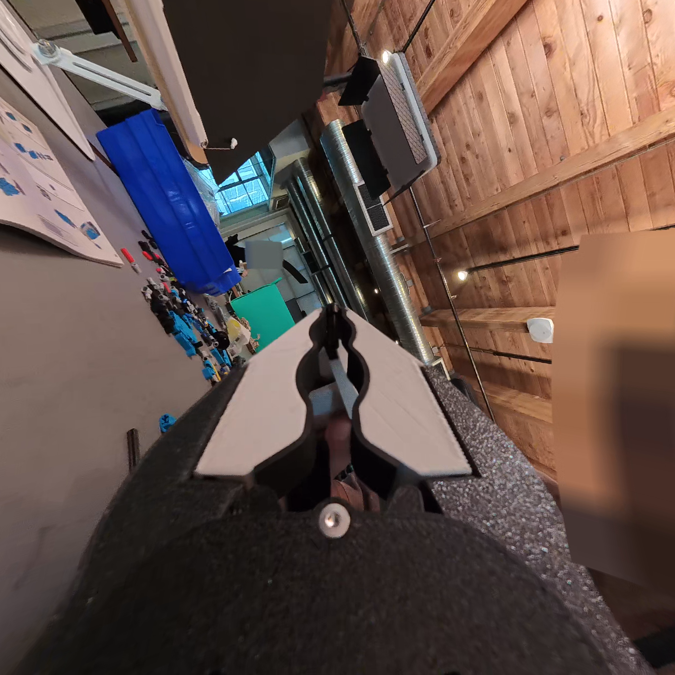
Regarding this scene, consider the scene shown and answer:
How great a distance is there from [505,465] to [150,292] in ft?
1.15

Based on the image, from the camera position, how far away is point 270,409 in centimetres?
7.9

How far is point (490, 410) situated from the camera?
12.455ft

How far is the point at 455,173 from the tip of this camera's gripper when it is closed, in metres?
3.75

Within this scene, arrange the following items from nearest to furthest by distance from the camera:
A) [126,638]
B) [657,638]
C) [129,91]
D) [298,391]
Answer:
[126,638]
[298,391]
[657,638]
[129,91]

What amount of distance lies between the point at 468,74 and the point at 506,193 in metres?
1.17

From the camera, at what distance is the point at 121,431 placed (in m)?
0.16

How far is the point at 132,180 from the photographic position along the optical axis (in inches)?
18.39

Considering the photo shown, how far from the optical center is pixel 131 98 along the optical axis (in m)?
2.90

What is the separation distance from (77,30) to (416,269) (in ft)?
15.61

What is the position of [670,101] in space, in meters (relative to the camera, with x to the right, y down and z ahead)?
(1.929, -1.365, 1.640)

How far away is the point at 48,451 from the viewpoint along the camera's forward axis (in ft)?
0.37

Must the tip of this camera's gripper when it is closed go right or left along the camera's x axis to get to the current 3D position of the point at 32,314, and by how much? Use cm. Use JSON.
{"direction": "left", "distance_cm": 15.0}

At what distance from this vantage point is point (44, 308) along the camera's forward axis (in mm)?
150

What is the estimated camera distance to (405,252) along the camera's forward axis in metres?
4.48

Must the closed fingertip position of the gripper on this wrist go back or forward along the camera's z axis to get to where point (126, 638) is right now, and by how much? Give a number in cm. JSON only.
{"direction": "back", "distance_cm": 11.4}

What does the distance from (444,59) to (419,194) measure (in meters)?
1.48

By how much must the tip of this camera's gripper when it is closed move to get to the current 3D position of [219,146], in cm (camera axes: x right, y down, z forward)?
(-18.1, -28.0, 28.3)

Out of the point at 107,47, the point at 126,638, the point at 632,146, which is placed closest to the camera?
the point at 126,638

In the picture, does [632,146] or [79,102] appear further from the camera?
[632,146]

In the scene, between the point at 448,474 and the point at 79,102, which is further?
the point at 79,102

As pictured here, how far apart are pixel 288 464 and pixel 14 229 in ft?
0.69

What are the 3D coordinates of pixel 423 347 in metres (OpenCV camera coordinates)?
(1.264, 0.142, 4.165)

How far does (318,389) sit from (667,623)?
31.1cm

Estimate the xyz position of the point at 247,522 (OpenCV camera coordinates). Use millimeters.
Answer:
(-16, 33, 51)

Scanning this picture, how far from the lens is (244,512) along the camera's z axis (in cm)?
6.0

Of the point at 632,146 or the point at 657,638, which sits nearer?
the point at 657,638
